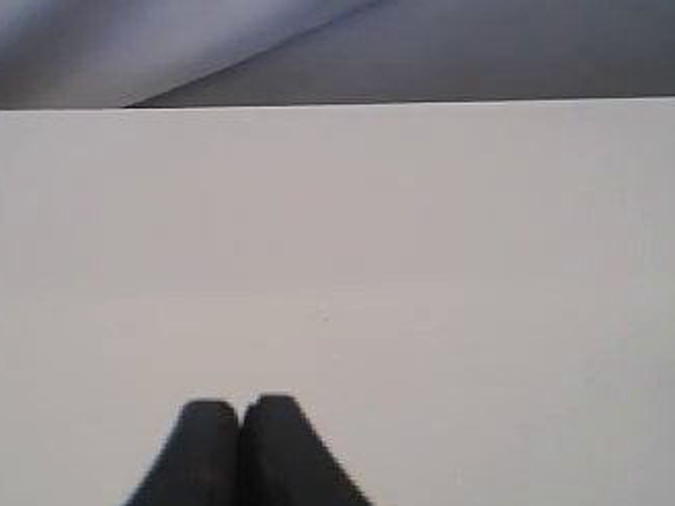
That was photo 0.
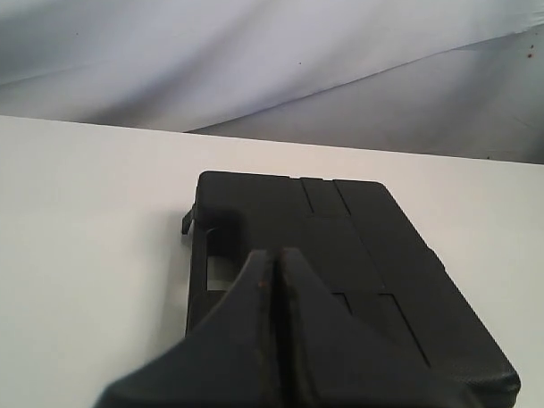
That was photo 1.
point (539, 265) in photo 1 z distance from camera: 20.2 in.
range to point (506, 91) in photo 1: 41.5 in.
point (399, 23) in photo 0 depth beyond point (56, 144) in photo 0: 14.3 in.
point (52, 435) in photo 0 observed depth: 15.8 in.
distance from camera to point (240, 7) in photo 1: 34.1 in.
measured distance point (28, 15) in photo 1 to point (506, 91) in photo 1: 41.4 in.
